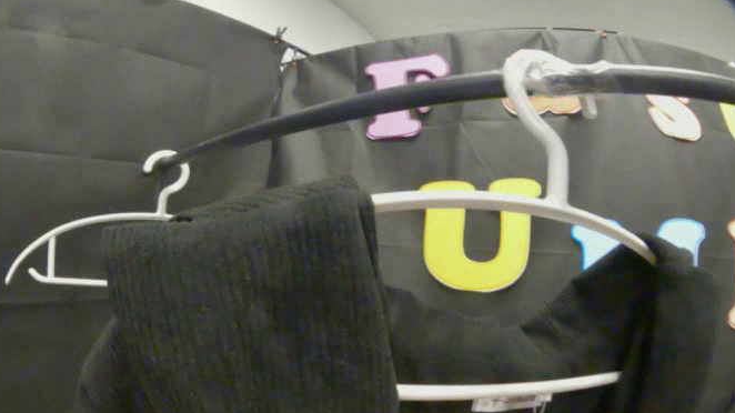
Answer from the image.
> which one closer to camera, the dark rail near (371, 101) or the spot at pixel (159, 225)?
the spot at pixel (159, 225)
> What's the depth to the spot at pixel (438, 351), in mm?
about 173 mm
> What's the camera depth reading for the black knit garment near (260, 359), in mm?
about 88 mm
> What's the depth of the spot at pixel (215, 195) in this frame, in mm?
about 1058 mm
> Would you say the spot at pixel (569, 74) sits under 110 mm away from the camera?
nope
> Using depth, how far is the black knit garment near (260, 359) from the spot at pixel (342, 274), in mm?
about 37 mm
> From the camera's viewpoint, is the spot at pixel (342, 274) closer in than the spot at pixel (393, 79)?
yep
